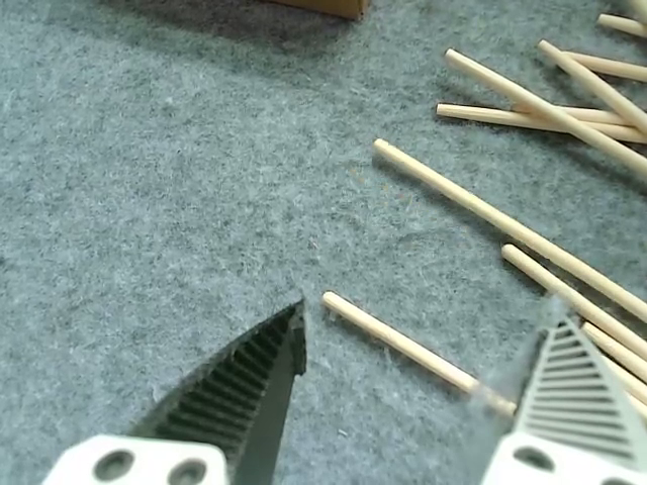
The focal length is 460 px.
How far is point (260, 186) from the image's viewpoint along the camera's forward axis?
0.199m

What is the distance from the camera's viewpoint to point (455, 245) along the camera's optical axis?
18.0 cm

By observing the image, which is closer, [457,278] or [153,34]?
[457,278]

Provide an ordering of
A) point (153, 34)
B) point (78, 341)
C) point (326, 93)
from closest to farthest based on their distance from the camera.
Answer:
point (78, 341) → point (326, 93) → point (153, 34)

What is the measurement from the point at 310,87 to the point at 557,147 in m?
0.109

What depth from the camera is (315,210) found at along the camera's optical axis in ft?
0.631

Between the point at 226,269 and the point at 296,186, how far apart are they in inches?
1.81

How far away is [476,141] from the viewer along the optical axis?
19.3 centimetres

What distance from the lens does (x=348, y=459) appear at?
0.532 ft

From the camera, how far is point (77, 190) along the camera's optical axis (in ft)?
0.689

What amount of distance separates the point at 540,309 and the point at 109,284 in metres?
0.173

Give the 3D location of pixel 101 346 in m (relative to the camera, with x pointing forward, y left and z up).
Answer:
(0.186, 0.090, -0.042)

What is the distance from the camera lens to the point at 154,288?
191 mm

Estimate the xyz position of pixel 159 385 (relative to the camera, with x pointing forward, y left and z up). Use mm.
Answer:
(178, 64, -56)

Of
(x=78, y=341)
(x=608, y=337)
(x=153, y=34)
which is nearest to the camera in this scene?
(x=608, y=337)

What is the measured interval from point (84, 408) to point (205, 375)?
0.113 meters

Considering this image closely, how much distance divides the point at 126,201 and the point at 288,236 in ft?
0.252

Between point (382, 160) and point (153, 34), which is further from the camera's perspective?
point (153, 34)

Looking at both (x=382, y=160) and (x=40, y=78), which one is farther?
(x=40, y=78)

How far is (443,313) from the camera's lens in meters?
0.173

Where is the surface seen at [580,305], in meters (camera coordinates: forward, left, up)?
(0.164, -0.092, -0.023)

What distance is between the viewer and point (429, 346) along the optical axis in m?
0.170

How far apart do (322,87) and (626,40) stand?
134 millimetres
